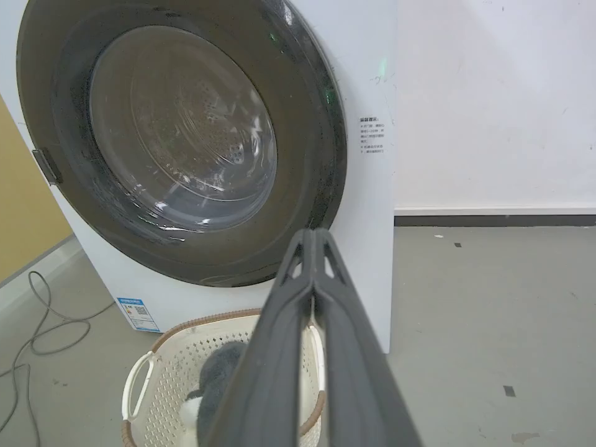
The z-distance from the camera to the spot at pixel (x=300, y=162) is 0.39 m.
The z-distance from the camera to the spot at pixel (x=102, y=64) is 0.42 m.
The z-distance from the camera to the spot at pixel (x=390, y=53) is 0.33 m.
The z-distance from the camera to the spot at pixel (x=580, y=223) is 0.87 m.
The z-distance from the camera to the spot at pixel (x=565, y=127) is 0.76 m.
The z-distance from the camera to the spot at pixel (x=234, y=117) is 0.45 m.
